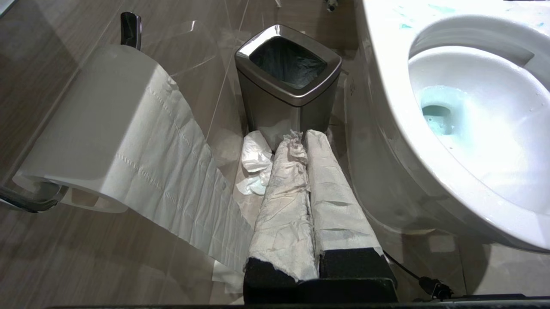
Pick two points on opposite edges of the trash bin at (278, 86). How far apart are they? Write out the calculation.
Physical size ≈ 25.8 cm
Edge pixels: (242, 94), (339, 73)
Apparent size = √((339 − 242)² + (94 − 73)²) = 99 px
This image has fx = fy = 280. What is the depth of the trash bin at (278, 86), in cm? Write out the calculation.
Depth = focal length × physical size ÷ apparent size = 280 × 25.8 ÷ 99 = 73.0 cm
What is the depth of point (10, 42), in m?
0.19
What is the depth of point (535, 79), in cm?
53.0
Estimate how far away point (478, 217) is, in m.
0.34
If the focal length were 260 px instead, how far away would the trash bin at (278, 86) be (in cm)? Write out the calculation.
Depth = focal length × physical size ÷ apparent size = 260 × 25.8 ÷ 99 = 67.8 cm
